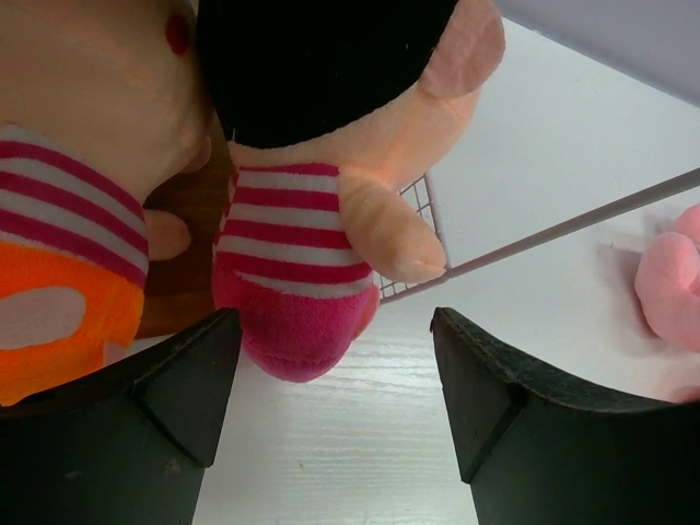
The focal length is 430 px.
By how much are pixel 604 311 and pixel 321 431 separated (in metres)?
0.246

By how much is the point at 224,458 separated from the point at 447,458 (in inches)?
5.03

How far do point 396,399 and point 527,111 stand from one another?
26.3 centimetres

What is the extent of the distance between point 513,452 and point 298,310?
83 millimetres

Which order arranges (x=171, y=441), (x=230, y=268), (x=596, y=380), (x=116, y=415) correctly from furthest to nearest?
(x=596, y=380) → (x=230, y=268) → (x=171, y=441) → (x=116, y=415)

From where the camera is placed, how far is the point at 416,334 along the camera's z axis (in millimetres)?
261

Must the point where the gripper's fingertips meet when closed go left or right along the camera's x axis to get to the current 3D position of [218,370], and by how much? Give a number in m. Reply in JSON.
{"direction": "left", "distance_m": 0.034}

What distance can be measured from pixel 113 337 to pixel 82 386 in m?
0.064

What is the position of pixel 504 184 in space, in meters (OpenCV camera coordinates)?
(0.115, -0.064, 0.323)

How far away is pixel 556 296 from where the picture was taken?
0.316 meters

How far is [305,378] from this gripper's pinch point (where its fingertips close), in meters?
0.032

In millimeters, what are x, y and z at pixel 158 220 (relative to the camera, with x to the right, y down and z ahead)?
(-83, -21, 182)

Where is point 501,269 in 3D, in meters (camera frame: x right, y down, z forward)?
(0.105, 0.001, 0.301)

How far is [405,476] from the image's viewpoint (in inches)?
9.34

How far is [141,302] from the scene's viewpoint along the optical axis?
0.157m

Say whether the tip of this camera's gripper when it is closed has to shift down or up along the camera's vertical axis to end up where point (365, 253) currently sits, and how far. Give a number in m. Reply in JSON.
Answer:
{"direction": "up", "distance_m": 0.021}

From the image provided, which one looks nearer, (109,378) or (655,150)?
(109,378)

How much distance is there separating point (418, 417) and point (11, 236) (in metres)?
0.211

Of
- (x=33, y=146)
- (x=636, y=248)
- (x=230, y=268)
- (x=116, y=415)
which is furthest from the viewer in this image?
(x=636, y=248)

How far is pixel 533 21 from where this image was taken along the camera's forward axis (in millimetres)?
390

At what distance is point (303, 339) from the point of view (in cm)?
14.8

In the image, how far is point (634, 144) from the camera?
40.6 centimetres

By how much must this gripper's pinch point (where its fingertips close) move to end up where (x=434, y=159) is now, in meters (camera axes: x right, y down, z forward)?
(0.035, -0.056, 0.004)

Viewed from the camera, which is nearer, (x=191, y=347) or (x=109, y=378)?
(x=109, y=378)

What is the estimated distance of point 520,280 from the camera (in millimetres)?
306

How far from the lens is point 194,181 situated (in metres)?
0.219

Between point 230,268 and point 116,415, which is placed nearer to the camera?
point 116,415
